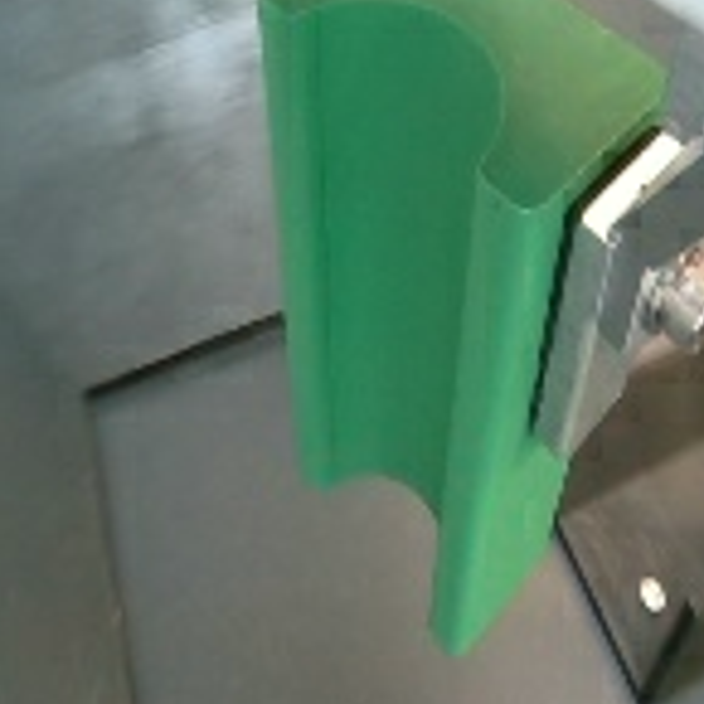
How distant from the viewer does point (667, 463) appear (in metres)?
0.369

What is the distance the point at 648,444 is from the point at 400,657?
0.145m

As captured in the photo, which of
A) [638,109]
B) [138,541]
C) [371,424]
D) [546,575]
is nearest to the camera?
[638,109]

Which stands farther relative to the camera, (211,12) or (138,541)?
(211,12)

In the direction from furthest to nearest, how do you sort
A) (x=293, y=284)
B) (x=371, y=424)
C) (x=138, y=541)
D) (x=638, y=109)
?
(x=138, y=541) > (x=371, y=424) > (x=293, y=284) > (x=638, y=109)

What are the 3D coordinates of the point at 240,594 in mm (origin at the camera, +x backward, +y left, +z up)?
(-357, 52, -86)

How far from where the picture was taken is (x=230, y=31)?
1.369 feet

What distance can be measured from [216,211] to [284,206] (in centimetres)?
27.3

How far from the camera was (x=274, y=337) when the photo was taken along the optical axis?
1.423 ft

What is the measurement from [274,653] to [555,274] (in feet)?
0.858

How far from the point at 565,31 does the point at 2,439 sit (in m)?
0.308

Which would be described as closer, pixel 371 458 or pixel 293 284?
pixel 293 284

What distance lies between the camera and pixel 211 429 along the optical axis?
1.328 ft

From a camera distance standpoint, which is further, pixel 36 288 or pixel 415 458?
pixel 36 288

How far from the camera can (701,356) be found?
36.7cm

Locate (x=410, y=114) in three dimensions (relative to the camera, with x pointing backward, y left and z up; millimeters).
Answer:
(-140, -11, 32)

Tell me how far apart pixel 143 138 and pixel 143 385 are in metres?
0.098

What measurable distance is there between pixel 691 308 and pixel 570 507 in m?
0.265

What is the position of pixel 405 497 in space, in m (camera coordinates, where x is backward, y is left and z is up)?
(-0.377, -0.027, -0.055)

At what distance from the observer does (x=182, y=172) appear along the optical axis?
41.5 cm

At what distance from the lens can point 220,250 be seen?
42.1 centimetres

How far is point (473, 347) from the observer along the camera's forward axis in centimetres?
12.5

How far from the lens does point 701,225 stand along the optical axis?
9.8 centimetres
